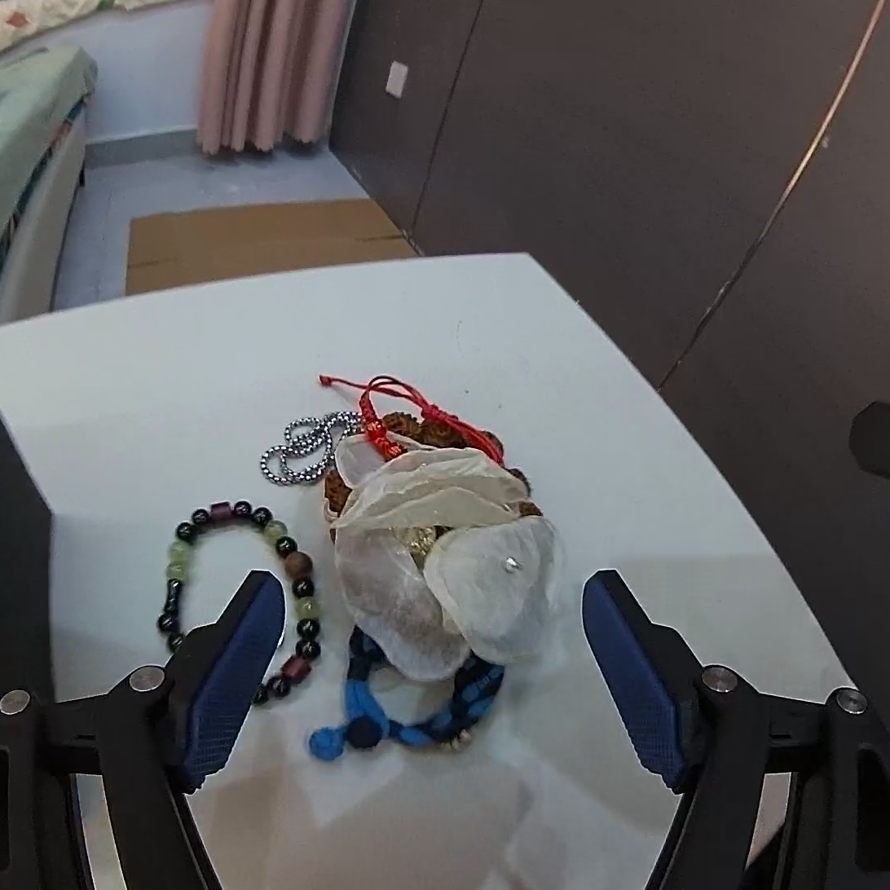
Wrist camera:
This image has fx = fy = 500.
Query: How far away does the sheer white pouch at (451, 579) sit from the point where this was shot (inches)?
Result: approx. 4.9 inches
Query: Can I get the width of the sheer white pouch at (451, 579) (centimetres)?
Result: approx. 6.6 centimetres
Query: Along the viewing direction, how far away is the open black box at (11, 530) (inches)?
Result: approx. 4.3 inches
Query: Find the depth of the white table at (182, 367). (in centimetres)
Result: approx. 21.0 centimetres
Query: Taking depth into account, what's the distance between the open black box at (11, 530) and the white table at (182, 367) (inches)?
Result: approx. 4.7 inches
